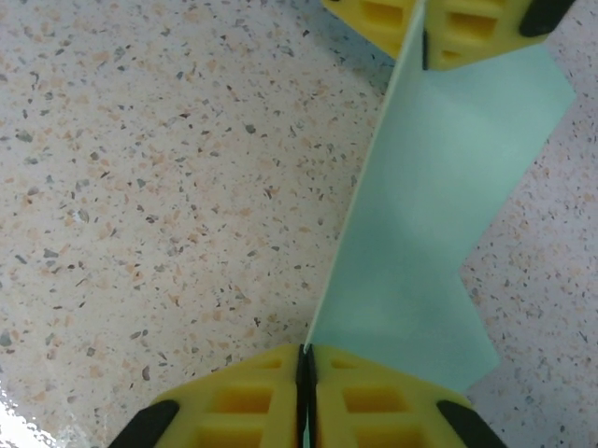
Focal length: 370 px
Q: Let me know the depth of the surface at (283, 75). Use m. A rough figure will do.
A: The camera is 0.14 meters from the surface at (283, 75).
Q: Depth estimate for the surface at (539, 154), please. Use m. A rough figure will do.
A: The surface at (539, 154) sits about 0.16 meters away.
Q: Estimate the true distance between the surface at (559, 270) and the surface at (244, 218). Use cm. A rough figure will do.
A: That's roughly 13 centimeters.
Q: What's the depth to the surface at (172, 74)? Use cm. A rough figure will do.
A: The depth is 13 centimeters.
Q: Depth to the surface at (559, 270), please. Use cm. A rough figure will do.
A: Looks like 15 centimeters.
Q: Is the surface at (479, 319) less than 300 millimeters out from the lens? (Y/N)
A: Y
